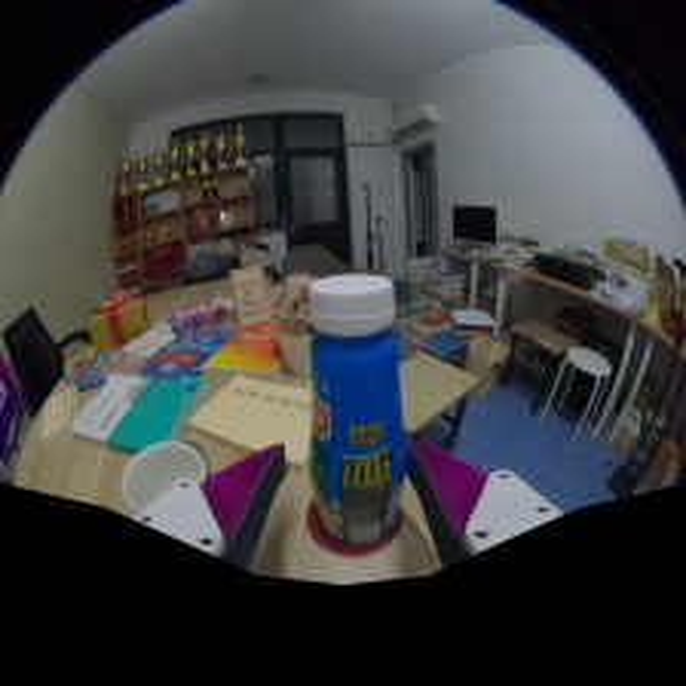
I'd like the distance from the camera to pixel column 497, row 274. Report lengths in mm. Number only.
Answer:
2144
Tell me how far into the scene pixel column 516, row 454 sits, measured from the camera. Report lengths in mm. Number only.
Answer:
1068
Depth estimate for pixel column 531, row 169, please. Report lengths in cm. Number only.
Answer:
131.1
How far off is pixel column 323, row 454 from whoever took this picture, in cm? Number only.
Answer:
13.3
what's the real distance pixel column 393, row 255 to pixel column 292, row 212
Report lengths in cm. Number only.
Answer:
159.2
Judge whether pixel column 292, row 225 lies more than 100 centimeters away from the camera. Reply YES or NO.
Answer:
YES.
